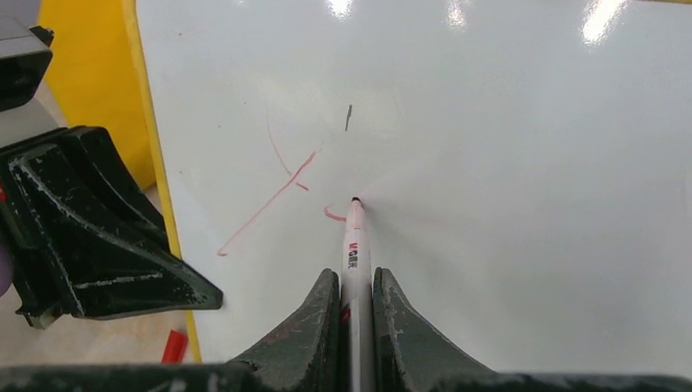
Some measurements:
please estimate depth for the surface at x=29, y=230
23.5 cm.
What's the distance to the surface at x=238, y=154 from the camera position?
21.5 cm.
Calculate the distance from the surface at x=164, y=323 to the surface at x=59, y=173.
18.2 cm.
